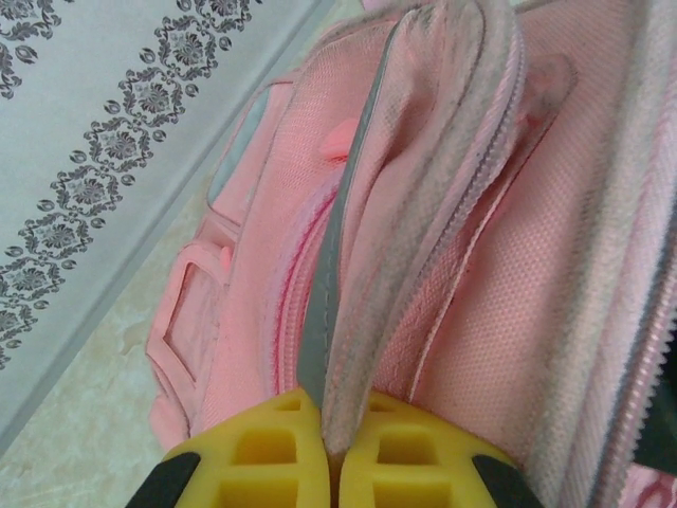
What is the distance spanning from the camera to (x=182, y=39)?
40.3cm

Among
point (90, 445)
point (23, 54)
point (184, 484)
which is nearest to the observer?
point (184, 484)

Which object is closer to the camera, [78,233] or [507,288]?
[507,288]

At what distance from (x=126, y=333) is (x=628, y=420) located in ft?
1.59

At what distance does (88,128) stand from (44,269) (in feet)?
0.55

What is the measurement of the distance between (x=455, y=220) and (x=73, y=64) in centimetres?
40.8

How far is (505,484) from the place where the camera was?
0.186 feet

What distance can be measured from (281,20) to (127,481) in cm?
50.6

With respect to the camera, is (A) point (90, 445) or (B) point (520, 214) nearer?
(B) point (520, 214)

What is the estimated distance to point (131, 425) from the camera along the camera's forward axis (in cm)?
42.4

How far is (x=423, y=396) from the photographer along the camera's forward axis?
0.270 ft

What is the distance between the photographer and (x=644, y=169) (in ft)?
0.21

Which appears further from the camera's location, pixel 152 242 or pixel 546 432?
pixel 152 242

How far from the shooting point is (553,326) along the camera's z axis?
0.222ft

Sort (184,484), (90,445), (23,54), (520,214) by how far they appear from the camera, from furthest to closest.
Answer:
1. (90,445)
2. (23,54)
3. (520,214)
4. (184,484)

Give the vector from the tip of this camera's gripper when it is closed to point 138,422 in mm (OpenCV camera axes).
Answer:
(-198, 134, 327)

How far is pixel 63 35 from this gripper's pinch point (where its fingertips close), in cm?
39.6

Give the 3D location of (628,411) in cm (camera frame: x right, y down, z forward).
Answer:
(4.5, 2.3, 6.3)

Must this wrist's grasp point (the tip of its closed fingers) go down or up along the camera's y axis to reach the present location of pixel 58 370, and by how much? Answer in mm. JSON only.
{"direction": "down", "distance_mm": 105}

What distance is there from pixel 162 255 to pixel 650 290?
0.46 m

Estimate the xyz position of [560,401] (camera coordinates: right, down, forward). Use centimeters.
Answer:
(3.6, 2.2, 6.4)

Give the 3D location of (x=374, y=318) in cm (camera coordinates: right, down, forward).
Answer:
(0.7, 1.0, 7.1)

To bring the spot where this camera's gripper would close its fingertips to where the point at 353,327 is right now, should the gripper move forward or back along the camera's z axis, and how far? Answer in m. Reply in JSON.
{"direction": "back", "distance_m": 0.022}

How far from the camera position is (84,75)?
367 mm

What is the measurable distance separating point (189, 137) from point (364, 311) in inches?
17.85

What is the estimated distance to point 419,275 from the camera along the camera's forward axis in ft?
0.24

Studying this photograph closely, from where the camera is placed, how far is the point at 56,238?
1.441 feet
